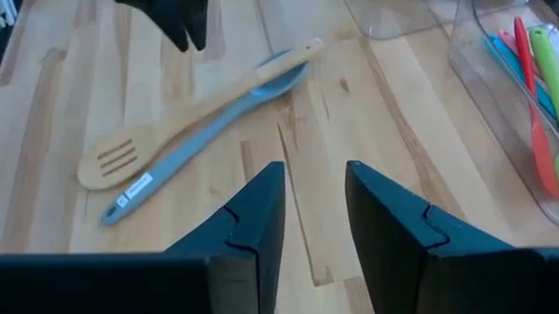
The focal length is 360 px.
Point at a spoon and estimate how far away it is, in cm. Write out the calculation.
Position in the image: (142, 188)
Edges: (102, 219), (303, 63)
Size in pixels = √((303 − 102)² + (219 − 63)²) = 254 px
True size ≈ 26.3 cm
Distance = focal length × true size ÷ size in pixels = 360 × 26.3 ÷ 254 = 37.3 cm
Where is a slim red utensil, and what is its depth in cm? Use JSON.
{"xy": [538, 139], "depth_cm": 32.2}
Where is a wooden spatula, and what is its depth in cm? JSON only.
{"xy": [118, 158], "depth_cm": 38.8}
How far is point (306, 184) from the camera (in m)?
0.347
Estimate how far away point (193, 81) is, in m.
0.437
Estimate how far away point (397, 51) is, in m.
0.426
